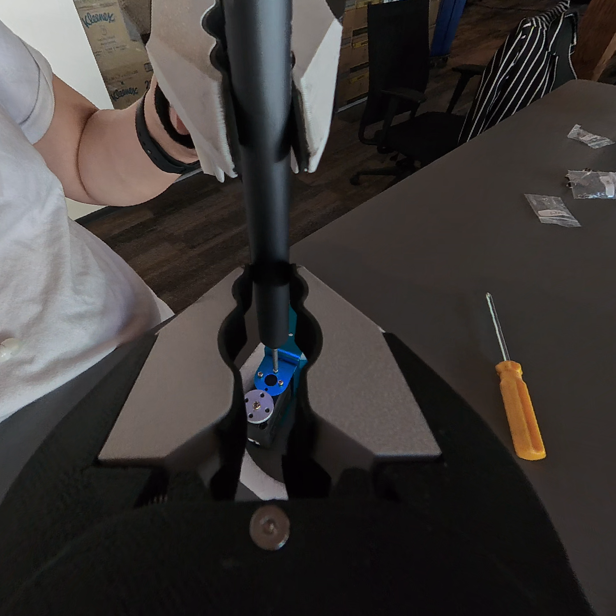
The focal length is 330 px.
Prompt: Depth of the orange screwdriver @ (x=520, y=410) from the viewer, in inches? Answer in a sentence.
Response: The orange screwdriver @ (x=520, y=410) has a depth from the camera of 9.7 in.

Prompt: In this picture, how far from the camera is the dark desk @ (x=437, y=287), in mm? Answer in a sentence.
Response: From where the picture was taken, the dark desk @ (x=437, y=287) is about 337 mm away.

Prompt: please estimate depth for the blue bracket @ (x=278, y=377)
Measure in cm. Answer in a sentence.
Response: From the lens, the blue bracket @ (x=278, y=377) is about 21.9 cm away.

